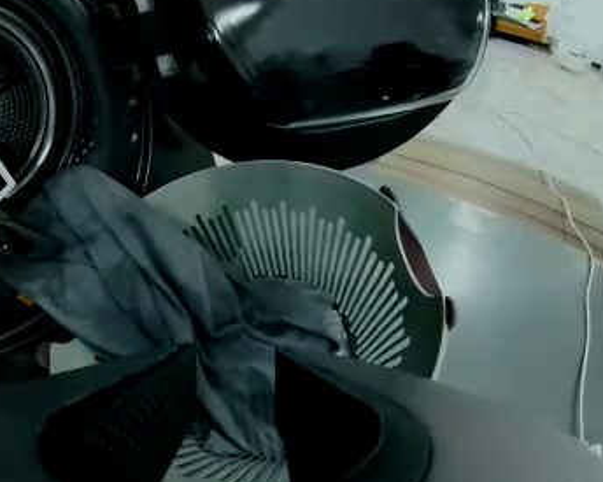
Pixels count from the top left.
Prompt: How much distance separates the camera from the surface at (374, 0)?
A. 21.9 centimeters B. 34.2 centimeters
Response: A.

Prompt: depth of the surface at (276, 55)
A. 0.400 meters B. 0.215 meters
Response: B.

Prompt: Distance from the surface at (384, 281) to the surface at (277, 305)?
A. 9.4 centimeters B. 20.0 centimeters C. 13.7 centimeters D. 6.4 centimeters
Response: C.

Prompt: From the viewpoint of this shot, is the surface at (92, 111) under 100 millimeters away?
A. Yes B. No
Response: B.

